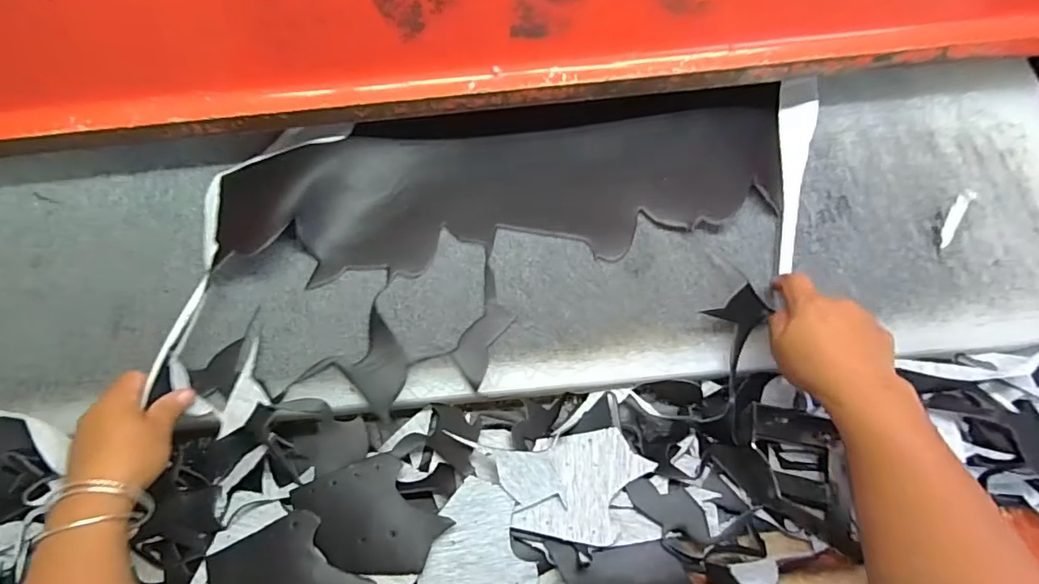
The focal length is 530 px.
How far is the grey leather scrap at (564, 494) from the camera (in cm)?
46.5
